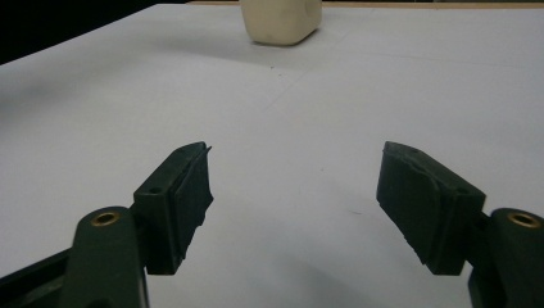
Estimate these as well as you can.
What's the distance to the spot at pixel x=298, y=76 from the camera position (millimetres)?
roughly 278 millimetres
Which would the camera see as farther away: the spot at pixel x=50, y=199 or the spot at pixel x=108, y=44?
the spot at pixel x=108, y=44
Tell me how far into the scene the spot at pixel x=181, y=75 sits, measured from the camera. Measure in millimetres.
roughly 323 millimetres
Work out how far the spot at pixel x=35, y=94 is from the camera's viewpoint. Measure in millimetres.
roughly 347 millimetres
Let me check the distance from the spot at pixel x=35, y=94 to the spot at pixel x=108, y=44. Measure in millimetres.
roughly 164 millimetres
